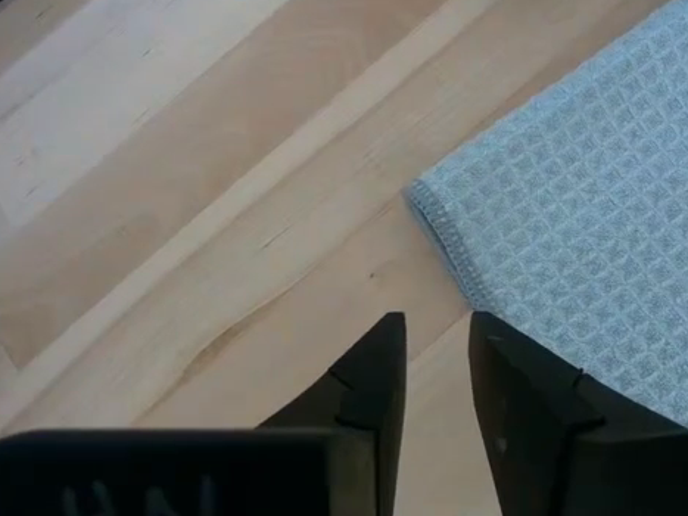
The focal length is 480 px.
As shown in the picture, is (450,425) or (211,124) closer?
(450,425)

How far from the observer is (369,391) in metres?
0.07

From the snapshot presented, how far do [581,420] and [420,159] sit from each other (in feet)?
0.41

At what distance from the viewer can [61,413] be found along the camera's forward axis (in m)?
0.18

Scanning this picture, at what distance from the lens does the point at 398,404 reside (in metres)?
0.08

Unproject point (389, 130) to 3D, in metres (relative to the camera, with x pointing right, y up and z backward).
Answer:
(0.017, 0.047, -0.175)

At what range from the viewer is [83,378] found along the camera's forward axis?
18.5cm

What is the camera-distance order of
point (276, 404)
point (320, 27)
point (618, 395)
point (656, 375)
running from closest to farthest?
point (618, 395) < point (656, 375) < point (276, 404) < point (320, 27)

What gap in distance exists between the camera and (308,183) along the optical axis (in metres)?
0.18

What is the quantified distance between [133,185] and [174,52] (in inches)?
2.28

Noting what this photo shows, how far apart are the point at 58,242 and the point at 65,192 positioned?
21mm

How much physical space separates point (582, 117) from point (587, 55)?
0.03 metres

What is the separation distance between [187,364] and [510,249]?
12.1 centimetres

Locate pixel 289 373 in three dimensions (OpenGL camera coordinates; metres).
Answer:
(-0.018, -0.040, -0.167)

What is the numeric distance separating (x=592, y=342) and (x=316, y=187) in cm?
10.9

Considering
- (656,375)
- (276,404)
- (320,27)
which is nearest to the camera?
(656,375)

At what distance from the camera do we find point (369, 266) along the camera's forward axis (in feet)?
0.55

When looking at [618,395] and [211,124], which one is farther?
[211,124]

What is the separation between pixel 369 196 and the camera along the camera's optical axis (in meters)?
0.17

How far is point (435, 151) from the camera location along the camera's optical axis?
0.557 ft

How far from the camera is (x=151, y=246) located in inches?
7.43

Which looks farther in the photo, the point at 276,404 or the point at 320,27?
the point at 320,27

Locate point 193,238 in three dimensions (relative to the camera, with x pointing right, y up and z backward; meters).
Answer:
(-0.056, 0.007, -0.185)
